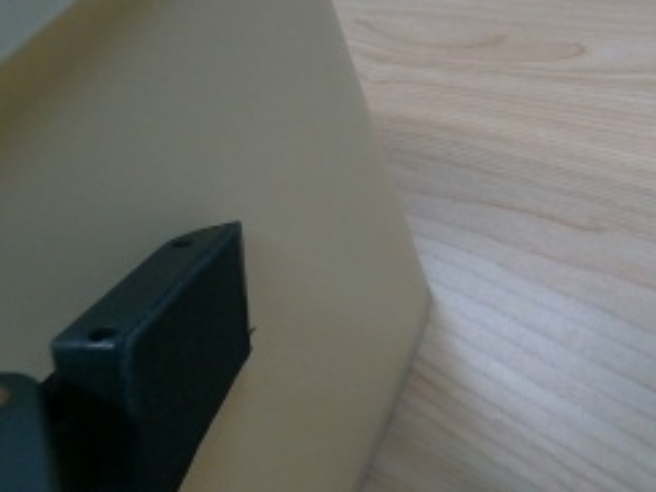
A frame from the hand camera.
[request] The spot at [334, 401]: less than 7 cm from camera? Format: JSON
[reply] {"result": false}
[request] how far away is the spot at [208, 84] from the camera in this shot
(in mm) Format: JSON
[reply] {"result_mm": 98}
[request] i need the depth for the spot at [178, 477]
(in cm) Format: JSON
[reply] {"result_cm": 7.8}
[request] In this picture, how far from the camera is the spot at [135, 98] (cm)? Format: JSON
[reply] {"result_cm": 8.8}
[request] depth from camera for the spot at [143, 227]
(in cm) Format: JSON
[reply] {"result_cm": 9.1}
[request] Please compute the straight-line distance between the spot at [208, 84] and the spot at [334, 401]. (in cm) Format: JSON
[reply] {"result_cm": 8.3}
